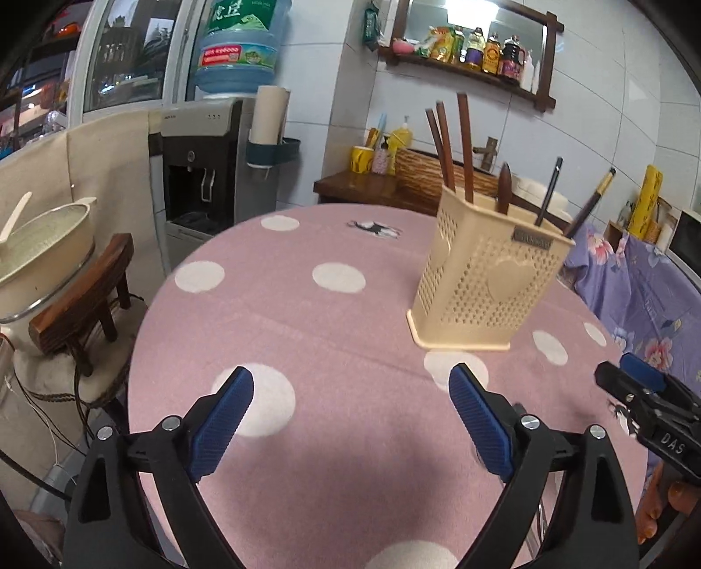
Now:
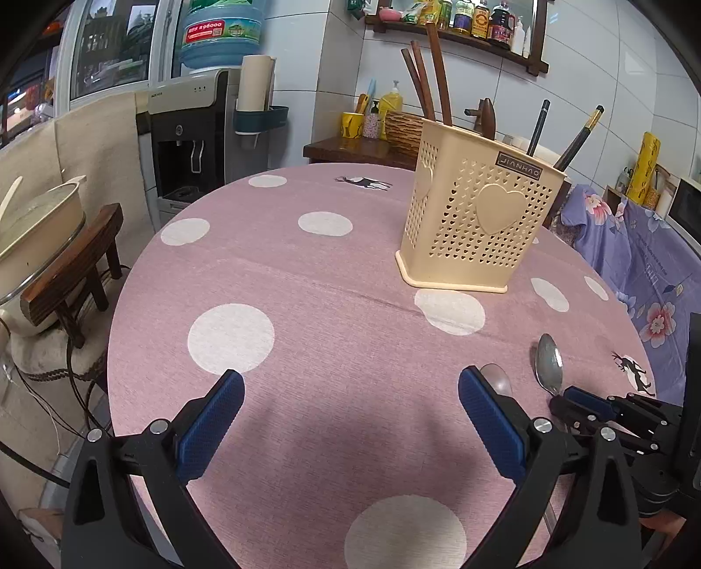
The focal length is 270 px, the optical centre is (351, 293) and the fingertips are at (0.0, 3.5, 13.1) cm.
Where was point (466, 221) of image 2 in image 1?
[477, 291]
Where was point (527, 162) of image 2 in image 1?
[539, 235]
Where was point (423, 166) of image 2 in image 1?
[440, 236]
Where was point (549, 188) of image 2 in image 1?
[557, 256]
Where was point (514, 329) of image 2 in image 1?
[514, 387]
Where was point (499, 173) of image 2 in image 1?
[512, 247]
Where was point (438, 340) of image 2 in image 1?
[444, 402]
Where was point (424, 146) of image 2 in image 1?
[443, 216]
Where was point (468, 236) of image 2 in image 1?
[477, 304]
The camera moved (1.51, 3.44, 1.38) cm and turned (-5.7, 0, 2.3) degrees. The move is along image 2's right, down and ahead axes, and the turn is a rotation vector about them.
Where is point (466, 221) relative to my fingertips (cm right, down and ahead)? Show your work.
Match in image 1: (477, 291)
Lens distortion: too large to triangulate
Estimated depth ≈ 21.4 cm
Right of the camera ≈ 10.1 cm
Down from the camera ≈ -6.3 cm
From the fingertips = (right, down, depth) - fingertips = (10.1, -6.3, 21.4) - (0.0, 3.5, 13.1) = (10.1, -9.8, 8.3) cm
Between the fingers? no
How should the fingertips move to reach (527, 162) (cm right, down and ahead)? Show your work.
Match in image 1: (539, 235)
Lens distortion: too large to triangulate
Estimated depth ≈ 17.0 cm
Right of the camera ≈ 14.8 cm
Down from the camera ≈ -11.0 cm
From the fingertips = (right, down, depth) - fingertips = (14.8, -11.0, 17.0) - (0.0, 3.5, 13.1) = (14.8, -14.5, 3.9) cm
Between the fingers? no
